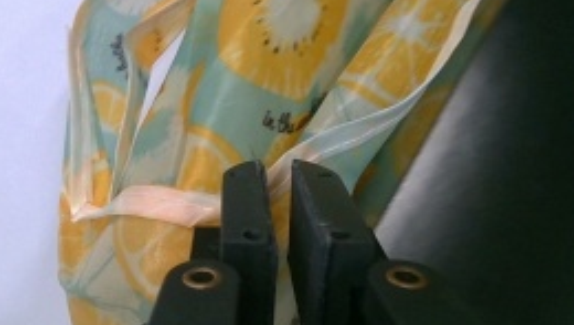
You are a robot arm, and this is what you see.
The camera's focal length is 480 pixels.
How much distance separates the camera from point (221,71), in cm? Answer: 13.2 centimeters
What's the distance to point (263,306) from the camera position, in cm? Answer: 7.8 centimeters
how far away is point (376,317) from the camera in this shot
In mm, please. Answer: 68 millimeters
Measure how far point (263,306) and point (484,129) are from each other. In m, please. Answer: 0.081 meters
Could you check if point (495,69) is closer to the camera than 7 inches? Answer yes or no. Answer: Yes
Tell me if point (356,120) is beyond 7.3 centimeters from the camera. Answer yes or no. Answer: Yes
